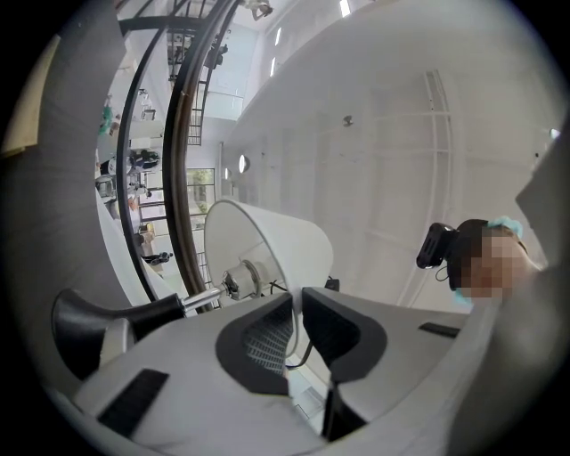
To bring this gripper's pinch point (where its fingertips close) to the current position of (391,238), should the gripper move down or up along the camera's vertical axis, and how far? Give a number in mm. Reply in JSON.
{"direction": "down", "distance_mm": 151}

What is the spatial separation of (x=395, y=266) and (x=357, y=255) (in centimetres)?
76.1

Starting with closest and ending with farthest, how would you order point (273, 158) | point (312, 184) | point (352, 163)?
point (352, 163), point (312, 184), point (273, 158)

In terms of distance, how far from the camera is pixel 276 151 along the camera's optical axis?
12.767 ft

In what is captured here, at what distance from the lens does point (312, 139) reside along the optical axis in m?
2.908

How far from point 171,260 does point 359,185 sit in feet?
21.984

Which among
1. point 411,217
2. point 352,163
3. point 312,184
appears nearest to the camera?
point 411,217

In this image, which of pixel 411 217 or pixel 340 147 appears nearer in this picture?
pixel 411 217

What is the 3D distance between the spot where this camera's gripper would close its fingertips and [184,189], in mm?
457

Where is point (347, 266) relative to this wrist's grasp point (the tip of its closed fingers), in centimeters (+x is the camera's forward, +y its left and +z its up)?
(260.1, -119.2, -82.5)

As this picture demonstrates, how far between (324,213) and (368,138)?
1775 mm

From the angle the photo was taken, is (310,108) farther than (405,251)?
Yes

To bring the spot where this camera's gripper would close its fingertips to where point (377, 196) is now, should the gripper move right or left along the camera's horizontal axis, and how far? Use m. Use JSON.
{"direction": "right", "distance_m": 1.448}

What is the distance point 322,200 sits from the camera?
3.034 metres

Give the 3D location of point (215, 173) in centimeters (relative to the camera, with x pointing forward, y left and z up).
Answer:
(543.4, 351.8, 242.4)

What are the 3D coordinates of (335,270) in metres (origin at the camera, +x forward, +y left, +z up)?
(3.002, -1.019, -1.045)

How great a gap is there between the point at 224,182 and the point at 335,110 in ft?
16.086

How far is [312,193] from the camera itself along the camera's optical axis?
3.253 m

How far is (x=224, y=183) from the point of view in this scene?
531.7 cm

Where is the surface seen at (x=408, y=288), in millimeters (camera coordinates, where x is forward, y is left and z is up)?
(1720, -1952, -1046)

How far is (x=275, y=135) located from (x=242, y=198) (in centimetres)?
287.8

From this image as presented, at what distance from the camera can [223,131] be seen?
13.366 feet

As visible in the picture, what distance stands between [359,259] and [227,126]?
5.754m

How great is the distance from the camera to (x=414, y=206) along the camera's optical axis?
159.2 cm

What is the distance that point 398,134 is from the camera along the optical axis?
1.530 meters

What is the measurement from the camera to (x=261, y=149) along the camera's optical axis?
4288 millimetres

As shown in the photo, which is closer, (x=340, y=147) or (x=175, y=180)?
(x=175, y=180)
